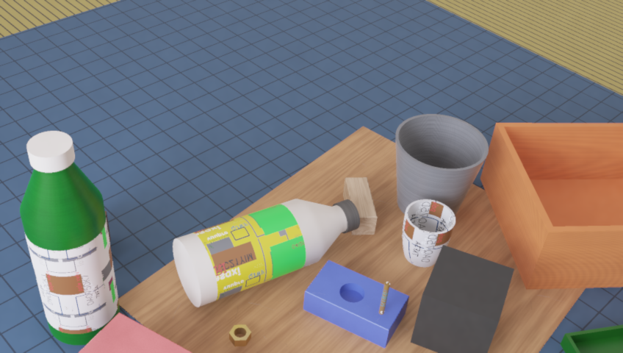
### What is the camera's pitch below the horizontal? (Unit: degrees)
40°

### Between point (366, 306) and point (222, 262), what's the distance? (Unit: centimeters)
12.7 centimetres

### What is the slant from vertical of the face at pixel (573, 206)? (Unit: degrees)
90°

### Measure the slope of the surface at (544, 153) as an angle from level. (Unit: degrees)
90°

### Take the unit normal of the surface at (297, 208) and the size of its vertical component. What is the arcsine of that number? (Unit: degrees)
87°

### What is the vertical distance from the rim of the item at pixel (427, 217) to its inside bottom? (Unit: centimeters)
4.6 centimetres

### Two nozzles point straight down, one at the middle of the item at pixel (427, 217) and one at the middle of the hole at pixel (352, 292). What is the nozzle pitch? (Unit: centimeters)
10.4 centimetres

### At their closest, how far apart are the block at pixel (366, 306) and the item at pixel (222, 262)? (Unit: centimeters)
0.7 centimetres

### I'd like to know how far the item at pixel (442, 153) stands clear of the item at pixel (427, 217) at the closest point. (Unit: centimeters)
1.2 centimetres

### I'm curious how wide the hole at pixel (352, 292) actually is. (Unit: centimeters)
2.2 centimetres

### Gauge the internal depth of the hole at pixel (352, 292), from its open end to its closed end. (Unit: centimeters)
0.9 centimetres

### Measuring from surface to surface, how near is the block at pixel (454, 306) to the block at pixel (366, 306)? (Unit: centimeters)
1.3 centimetres

